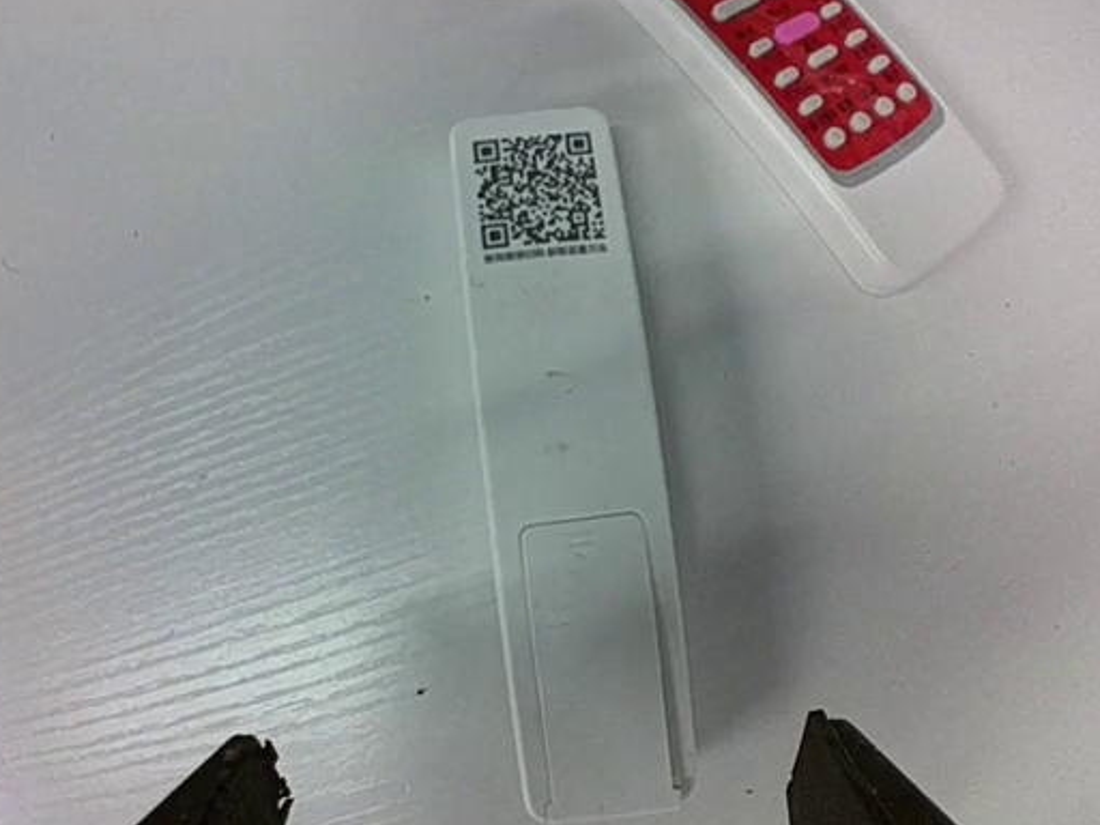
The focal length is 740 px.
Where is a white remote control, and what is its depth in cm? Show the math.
Position in the image: (583, 546)
Opposite edges: (484, 475), (661, 455)
Size in pixels = sqrt((661 - 484)^2 + (475 - 455)^2) = 178 px
Actual size ≈ 3.4 cm
Depth = focal length * actual size / size in pixels = 740 * 3.4 / 178 = 14.1 cm
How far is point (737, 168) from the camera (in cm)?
17.4
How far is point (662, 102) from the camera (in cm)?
17.6
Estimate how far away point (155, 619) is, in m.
0.15
